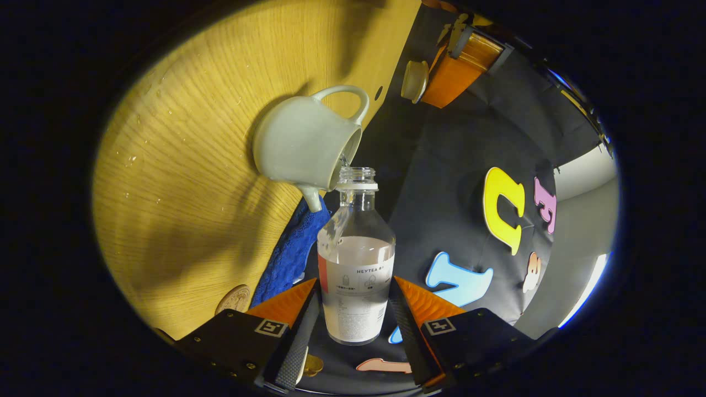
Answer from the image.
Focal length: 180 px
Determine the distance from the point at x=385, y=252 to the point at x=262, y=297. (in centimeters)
Close to 26.7 centimeters.
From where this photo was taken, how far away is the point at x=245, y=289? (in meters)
It's roughly 0.183 meters from the lens.
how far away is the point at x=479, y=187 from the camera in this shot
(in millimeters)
Looks like 469 millimeters.
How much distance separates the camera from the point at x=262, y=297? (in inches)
Around 9.1 inches.
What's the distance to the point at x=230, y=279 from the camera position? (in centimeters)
It's about 14.5 centimeters away.
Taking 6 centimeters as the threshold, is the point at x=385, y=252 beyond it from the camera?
yes
